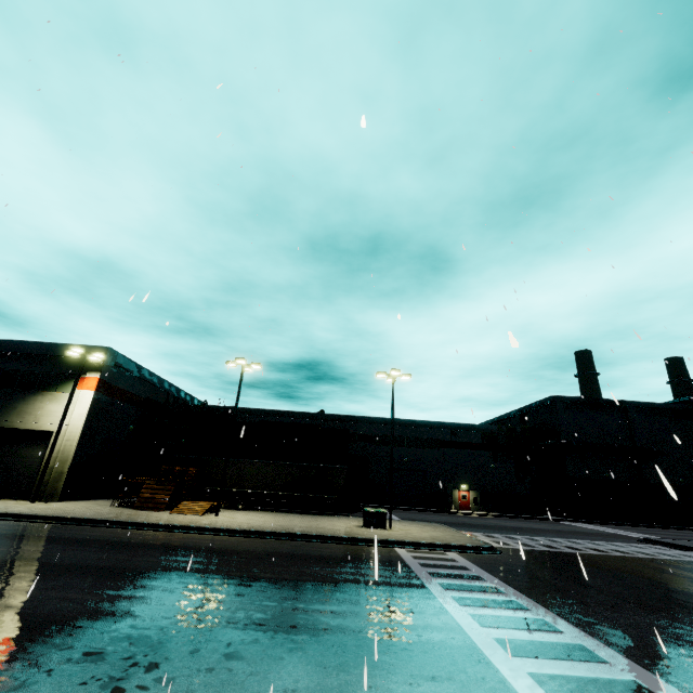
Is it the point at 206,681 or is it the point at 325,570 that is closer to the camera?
the point at 206,681

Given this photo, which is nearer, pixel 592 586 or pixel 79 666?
pixel 79 666

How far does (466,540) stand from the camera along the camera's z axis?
60.8 ft

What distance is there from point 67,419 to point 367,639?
89.1 feet

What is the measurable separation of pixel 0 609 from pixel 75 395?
22.6 m

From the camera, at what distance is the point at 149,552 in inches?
483

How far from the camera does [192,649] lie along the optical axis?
5891 mm

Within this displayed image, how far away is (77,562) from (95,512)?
1077 centimetres

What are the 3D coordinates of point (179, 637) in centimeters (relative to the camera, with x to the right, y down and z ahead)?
(-303, 527, 628)

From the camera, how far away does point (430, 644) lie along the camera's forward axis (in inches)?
263

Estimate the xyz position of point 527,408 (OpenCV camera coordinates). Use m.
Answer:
(28.74, 9.87, 54.91)

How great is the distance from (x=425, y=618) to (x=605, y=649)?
359 cm

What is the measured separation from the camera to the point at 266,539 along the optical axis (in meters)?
16.3

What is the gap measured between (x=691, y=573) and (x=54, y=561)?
25026 millimetres

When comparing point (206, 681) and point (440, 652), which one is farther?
point (440, 652)

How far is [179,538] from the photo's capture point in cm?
1511

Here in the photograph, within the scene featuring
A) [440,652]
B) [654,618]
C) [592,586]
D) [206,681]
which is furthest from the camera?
[592,586]

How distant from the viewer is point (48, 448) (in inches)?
945

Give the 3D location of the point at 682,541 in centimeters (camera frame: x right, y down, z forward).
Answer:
(2489, 1447, 2566)

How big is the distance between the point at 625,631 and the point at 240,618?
8.78m

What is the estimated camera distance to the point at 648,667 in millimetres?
6395

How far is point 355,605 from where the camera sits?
27.9ft

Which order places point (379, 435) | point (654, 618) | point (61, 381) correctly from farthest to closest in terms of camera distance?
point (379, 435) > point (61, 381) > point (654, 618)
